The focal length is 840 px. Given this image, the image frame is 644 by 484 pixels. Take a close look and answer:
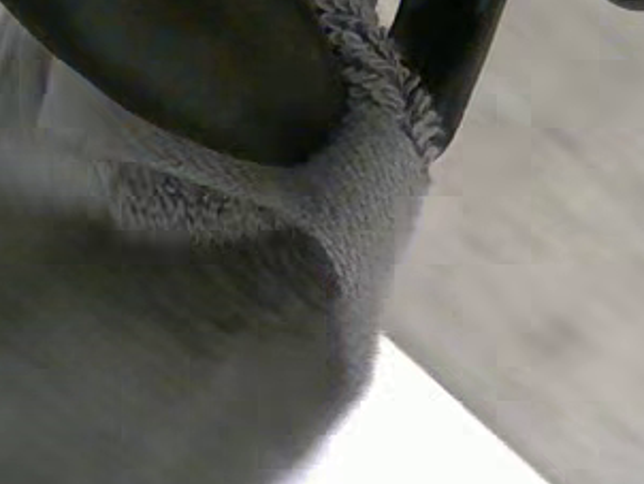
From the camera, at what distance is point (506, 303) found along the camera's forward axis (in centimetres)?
51.8

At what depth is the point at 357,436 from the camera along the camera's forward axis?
0.42 meters

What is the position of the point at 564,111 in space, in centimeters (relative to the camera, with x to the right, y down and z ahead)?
(14.7, -7.9, 49.8)

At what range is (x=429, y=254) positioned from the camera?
537 mm

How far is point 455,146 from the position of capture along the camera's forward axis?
526mm

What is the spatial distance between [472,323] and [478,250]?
1.81 inches

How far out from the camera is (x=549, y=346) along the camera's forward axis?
1.664 feet

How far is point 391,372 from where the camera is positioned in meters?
0.49

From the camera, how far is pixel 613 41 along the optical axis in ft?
1.59

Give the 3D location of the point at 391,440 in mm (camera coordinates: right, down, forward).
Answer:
(36, 102, 432)

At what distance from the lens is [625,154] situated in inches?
19.04

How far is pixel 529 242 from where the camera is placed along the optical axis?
0.51 m

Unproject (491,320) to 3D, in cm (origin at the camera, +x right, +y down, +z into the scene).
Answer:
(10.7, 4.9, 52.2)
